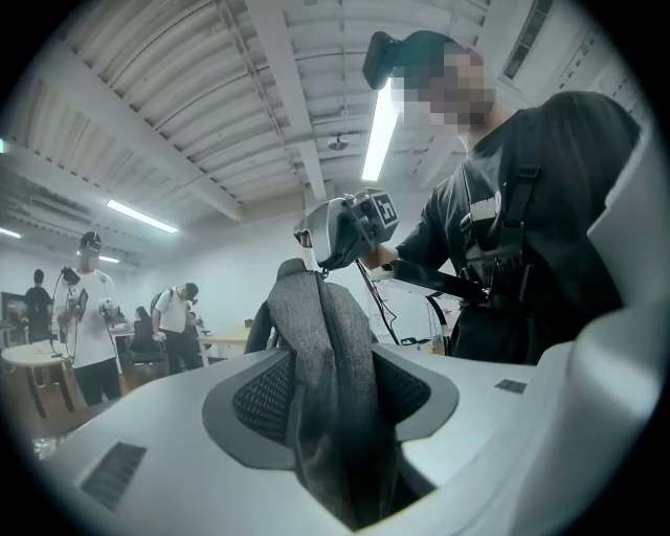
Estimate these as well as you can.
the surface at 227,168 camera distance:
174 centimeters.
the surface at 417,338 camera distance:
214 centimeters.
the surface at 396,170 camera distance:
235 centimeters.
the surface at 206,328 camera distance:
239 centimeters.
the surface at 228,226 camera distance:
268 centimeters.
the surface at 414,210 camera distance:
248 centimeters.
